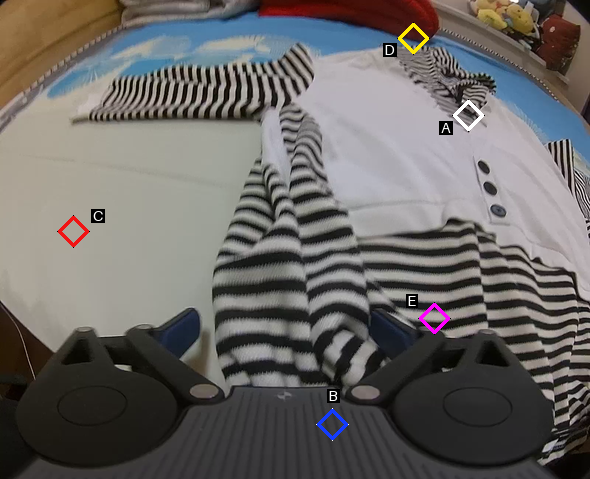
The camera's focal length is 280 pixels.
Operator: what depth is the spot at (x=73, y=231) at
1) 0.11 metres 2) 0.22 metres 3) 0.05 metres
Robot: 2)
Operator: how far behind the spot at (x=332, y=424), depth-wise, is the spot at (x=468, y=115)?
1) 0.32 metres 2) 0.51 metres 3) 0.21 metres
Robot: 1)
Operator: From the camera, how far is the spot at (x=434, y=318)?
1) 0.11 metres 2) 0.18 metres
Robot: 2)
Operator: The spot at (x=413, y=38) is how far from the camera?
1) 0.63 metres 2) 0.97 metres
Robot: 1)
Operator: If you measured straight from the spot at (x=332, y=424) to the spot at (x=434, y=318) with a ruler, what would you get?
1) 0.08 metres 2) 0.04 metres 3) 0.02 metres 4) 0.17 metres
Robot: 4)
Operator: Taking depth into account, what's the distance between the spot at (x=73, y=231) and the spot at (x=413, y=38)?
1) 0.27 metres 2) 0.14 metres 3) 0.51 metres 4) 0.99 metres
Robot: 4)
